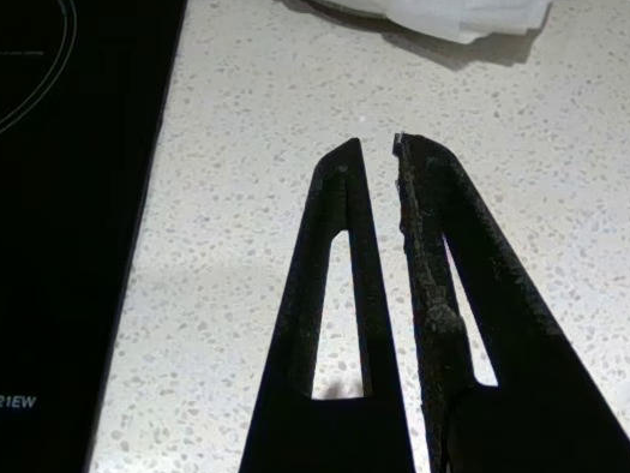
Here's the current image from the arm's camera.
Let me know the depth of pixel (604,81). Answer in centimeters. ~40.8 cm
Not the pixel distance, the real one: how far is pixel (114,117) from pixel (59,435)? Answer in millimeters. ~169 mm
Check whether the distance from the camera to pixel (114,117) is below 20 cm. Nope
